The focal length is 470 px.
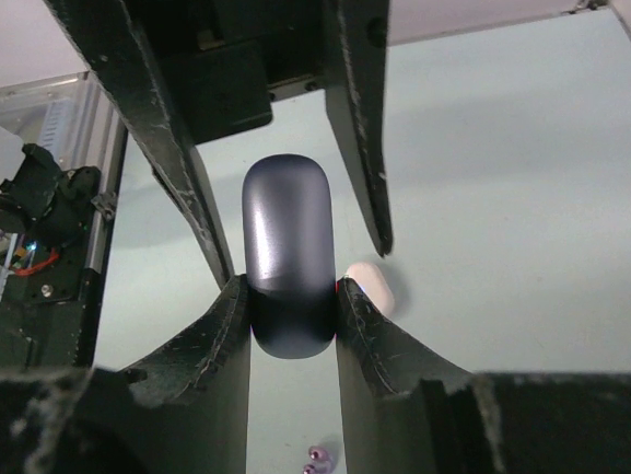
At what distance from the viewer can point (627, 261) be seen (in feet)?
1.621

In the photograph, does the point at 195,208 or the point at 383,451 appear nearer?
the point at 383,451

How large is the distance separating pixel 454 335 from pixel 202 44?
0.398 meters

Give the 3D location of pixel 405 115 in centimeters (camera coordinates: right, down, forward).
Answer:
(11.8, -16.1, 62.5)

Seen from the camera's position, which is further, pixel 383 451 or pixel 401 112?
pixel 401 112

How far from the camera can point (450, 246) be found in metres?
0.528

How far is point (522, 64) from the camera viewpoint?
0.640 metres

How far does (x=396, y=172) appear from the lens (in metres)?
0.585

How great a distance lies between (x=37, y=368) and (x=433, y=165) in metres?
0.522

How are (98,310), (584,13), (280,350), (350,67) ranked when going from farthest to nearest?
(584,13)
(98,310)
(350,67)
(280,350)

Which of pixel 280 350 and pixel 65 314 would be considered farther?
pixel 65 314

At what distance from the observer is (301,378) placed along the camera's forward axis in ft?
1.581

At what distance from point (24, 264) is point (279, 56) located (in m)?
0.540

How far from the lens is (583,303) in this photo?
0.479m

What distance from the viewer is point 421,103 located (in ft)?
2.071

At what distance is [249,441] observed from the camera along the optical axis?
46.1cm

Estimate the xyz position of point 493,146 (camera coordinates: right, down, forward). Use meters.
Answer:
(0.218, -0.112, 0.583)

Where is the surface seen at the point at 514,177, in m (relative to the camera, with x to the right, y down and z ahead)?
(0.233, -0.070, 0.559)

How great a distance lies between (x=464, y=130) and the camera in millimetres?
600

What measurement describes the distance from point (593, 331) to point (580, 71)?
351 millimetres

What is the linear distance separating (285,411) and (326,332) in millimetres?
368

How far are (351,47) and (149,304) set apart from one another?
1.532 ft

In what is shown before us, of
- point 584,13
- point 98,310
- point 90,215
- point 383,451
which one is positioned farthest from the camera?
point 584,13
